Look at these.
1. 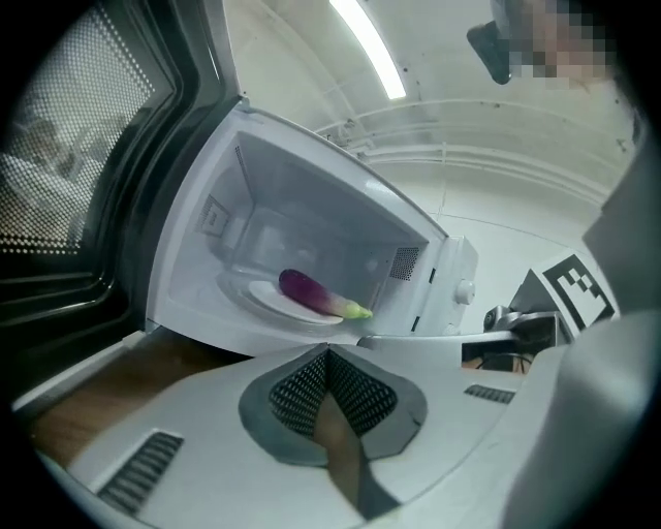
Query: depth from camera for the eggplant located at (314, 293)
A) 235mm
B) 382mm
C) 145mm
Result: A)
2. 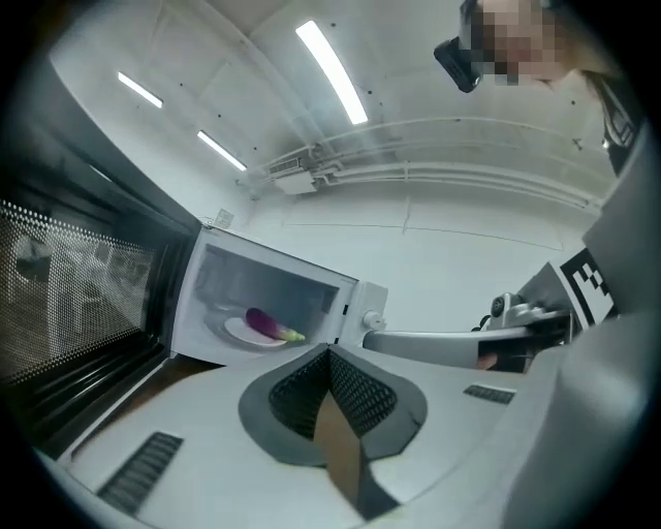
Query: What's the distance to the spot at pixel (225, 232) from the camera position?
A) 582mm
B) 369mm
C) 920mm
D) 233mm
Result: D)
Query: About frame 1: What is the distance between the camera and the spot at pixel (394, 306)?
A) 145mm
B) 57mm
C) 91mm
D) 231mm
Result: D)
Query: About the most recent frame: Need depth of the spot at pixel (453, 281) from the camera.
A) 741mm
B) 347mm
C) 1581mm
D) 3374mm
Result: C)
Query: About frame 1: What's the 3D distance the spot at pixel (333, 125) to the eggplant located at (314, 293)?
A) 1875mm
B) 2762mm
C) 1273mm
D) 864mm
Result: B)
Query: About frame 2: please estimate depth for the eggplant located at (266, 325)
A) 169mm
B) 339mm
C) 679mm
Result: B)
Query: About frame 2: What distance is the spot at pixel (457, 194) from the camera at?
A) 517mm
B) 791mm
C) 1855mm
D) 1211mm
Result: C)
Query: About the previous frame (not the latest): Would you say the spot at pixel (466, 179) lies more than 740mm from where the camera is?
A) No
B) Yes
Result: B)
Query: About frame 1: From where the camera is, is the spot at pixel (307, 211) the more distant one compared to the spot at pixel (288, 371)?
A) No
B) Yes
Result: B)
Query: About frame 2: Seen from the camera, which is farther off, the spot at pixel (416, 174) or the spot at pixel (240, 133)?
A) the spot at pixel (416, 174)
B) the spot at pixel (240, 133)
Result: B)
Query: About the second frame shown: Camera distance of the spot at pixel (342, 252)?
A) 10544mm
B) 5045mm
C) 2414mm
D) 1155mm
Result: C)
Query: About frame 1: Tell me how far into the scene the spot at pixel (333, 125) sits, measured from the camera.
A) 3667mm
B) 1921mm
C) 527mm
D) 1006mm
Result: B)
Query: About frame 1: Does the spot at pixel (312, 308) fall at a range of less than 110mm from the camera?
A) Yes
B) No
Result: B)
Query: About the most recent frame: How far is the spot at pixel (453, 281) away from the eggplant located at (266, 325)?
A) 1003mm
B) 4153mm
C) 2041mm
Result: C)
